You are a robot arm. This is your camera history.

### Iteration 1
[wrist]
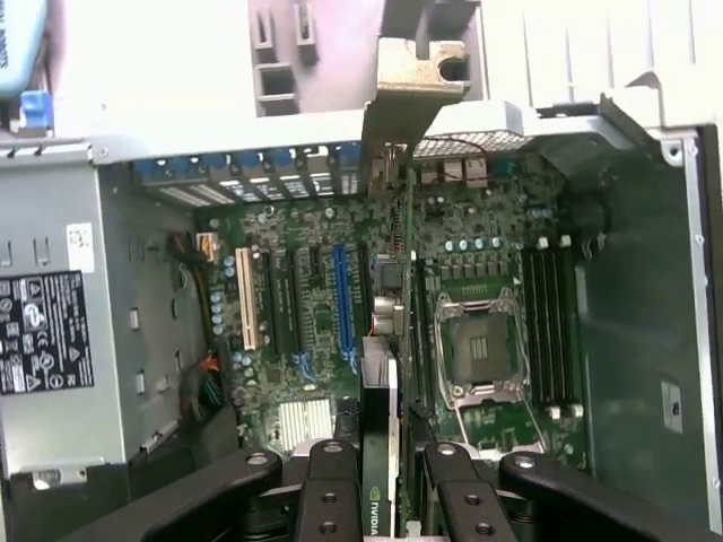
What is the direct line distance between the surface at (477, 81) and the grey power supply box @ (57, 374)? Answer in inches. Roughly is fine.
My estimate is 16 inches.
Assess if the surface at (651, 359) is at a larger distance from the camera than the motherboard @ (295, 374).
No

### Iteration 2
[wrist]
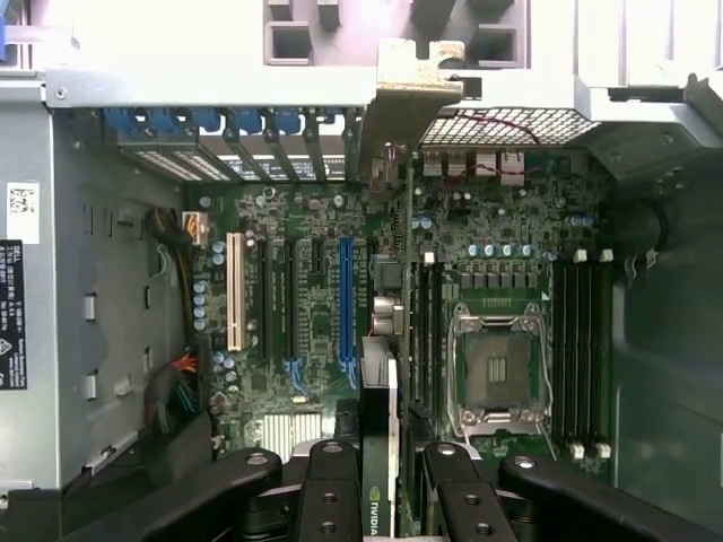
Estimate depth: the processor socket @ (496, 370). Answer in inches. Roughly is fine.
13 inches.
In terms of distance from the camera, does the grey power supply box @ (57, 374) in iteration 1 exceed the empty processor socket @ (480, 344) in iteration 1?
No
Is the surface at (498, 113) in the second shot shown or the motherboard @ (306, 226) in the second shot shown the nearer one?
The surface at (498, 113) in the second shot shown is nearer.
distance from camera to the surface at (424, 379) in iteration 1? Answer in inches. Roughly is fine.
Depth: 15 inches.
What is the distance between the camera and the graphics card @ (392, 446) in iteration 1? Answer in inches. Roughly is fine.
Somewhere near 5 inches.
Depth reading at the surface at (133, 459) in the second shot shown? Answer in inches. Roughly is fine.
Close to 9 inches.
